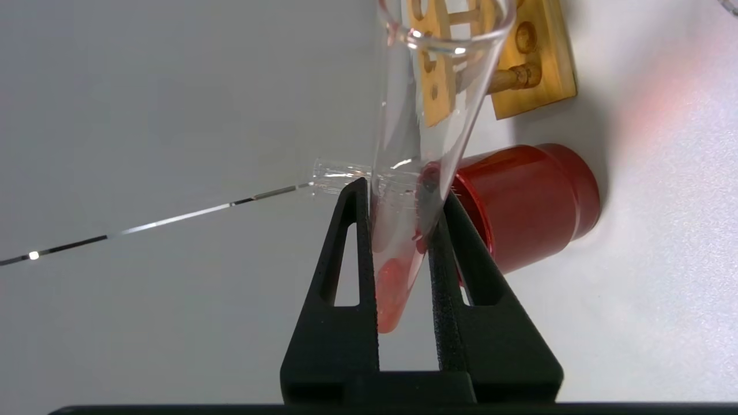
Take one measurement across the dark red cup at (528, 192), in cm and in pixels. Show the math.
Actual size ≈ 7.1 cm
Endpoints: (503, 149), (562, 248)
Apparent size = √((562 - 503)² + (248 - 149)²) = 115 px
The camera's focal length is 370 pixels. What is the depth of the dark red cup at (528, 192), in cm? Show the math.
Depth = focal length × actual size / apparent size = 370 × 7.1 / 115 = 22.8 cm
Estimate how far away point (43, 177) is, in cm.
33.9
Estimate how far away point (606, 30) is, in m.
0.201
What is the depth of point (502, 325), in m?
0.075
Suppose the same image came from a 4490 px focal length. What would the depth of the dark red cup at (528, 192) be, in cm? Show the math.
Depth = focal length × actual size / apparent size = 4490 × 7.1 / 115 = 277.2 cm
